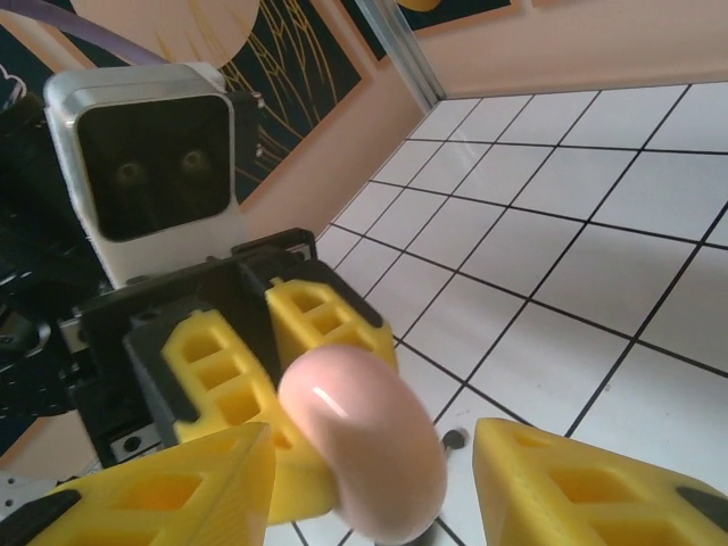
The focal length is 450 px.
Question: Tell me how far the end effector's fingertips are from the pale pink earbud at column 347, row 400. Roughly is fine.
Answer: I estimate 1 cm.

